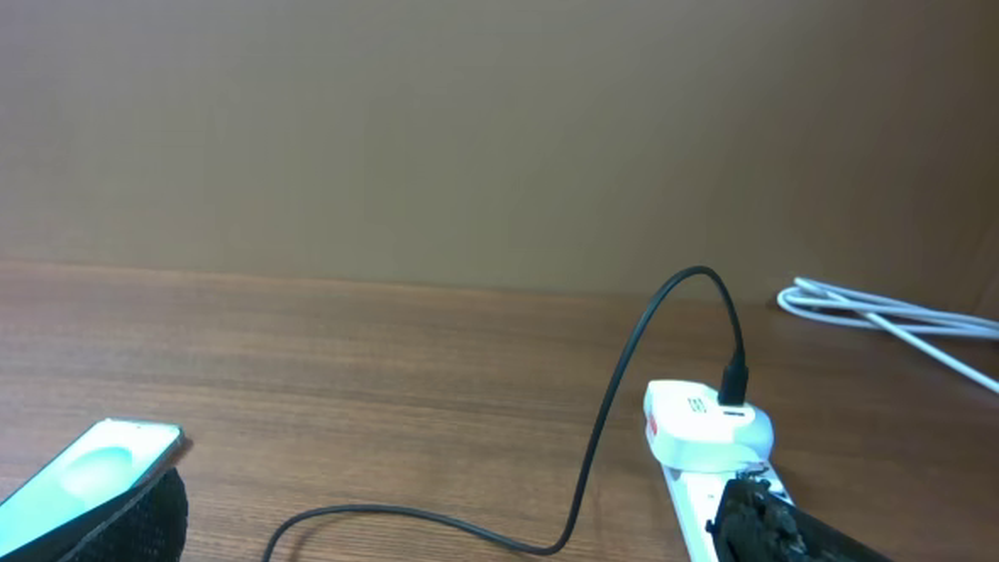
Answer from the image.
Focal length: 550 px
Input: Check whether the phone at [124, 451] sits less than 34in away from the jaw tips.
Output: yes
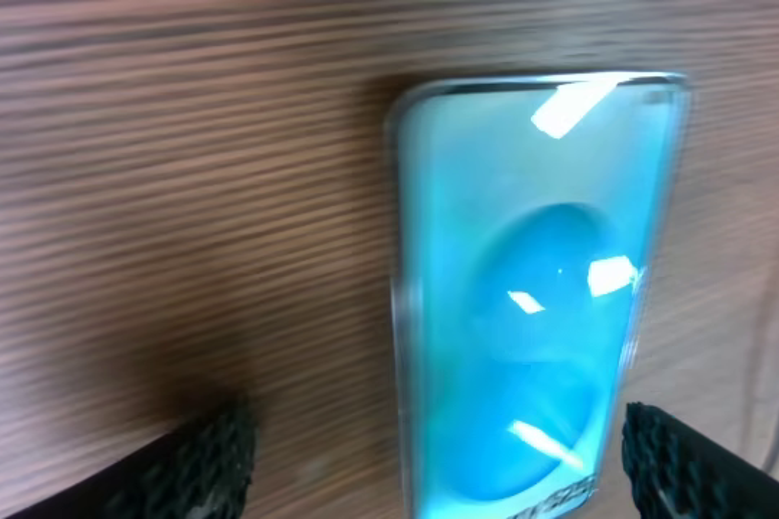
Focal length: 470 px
Input: Check whether the phone at [535, 153] sits less than 4in away from the jaw tips.
Output: yes
